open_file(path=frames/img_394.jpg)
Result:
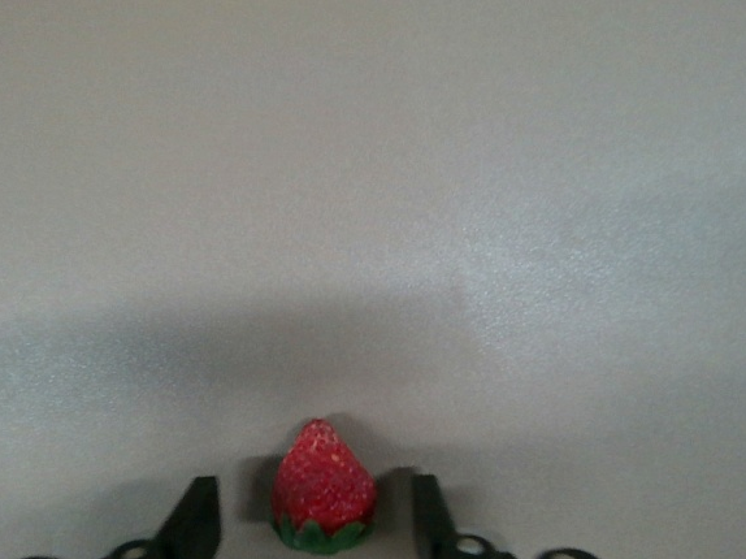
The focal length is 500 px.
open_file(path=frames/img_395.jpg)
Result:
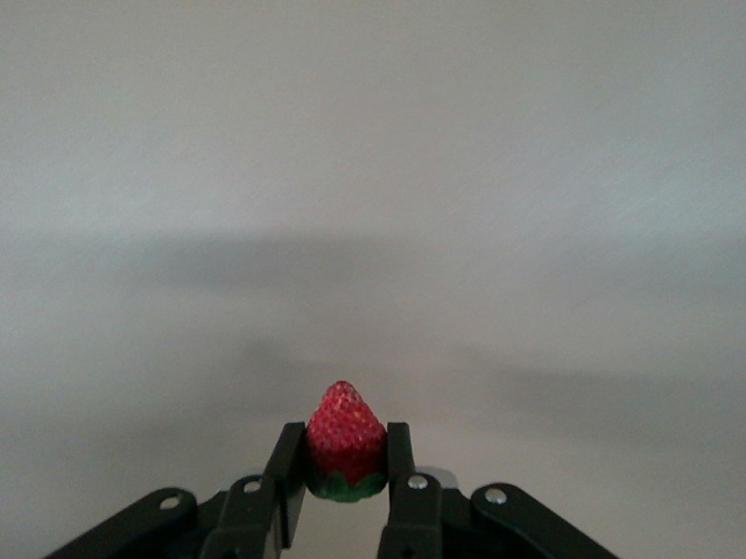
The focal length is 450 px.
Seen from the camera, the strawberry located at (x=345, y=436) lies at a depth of 145 mm.
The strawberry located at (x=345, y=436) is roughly 27 mm across.
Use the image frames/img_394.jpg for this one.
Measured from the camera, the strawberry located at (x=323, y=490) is 144 mm away.
